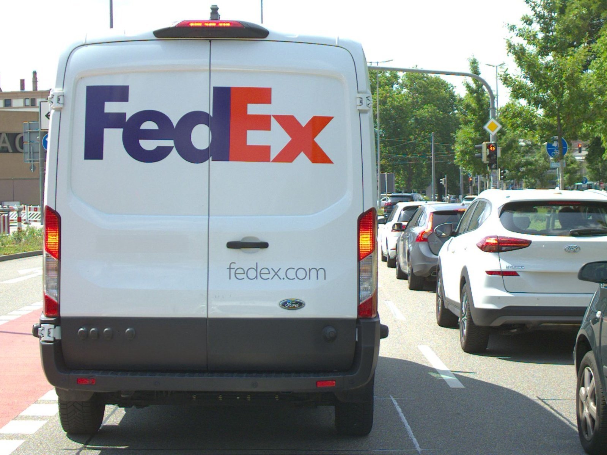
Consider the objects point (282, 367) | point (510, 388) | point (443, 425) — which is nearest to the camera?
point (282, 367)

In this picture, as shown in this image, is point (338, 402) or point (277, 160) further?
point (338, 402)

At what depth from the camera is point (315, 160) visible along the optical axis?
7313 millimetres

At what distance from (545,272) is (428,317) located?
15.5 ft

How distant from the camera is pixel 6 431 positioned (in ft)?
28.2

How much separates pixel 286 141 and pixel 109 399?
6.19ft

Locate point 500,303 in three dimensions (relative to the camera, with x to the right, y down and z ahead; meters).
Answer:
(1.88, 0.72, 12.35)

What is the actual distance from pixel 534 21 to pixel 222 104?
67.2 ft

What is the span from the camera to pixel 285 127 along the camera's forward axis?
7324mm

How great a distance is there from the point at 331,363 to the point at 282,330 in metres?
0.32

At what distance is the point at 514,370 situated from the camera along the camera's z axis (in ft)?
38.8

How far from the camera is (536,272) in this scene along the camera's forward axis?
12.3 m

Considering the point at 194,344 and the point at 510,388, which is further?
the point at 510,388

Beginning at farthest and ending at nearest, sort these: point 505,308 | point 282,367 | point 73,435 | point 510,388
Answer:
point 505,308, point 510,388, point 73,435, point 282,367

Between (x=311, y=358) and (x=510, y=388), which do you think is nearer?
(x=311, y=358)

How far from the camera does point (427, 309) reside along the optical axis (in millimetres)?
18106

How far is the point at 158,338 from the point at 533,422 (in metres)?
3.12

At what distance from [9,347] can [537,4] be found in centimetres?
1677

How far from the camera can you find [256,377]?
286 inches

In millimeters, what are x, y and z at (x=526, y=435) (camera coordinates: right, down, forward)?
(1481, 1371, 8644)

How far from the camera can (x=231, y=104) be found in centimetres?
732

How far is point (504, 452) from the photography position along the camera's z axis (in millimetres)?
7965

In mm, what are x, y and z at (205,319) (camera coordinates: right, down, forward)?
(-550, 511, 7247)
